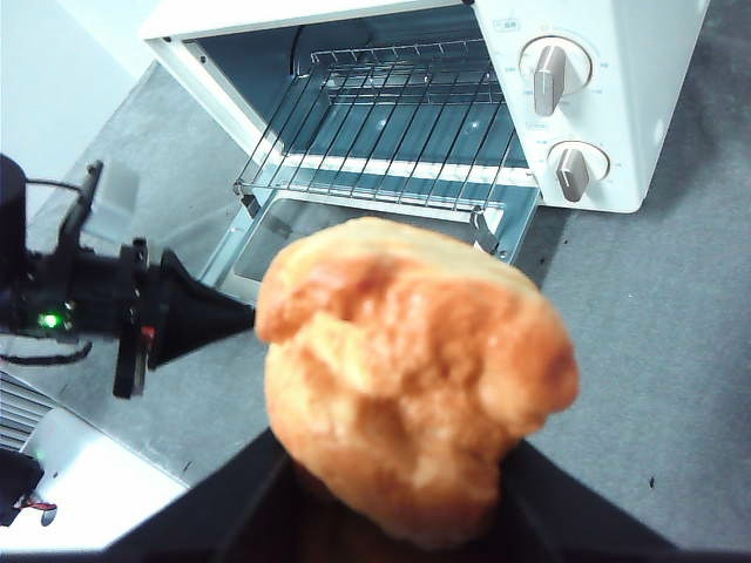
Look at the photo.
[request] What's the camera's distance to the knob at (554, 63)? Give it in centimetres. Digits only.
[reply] 25.6
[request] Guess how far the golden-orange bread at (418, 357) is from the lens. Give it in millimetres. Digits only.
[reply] 75
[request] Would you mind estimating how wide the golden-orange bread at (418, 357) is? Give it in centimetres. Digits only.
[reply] 4.8
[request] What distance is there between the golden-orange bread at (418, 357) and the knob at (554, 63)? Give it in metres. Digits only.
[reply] 0.227
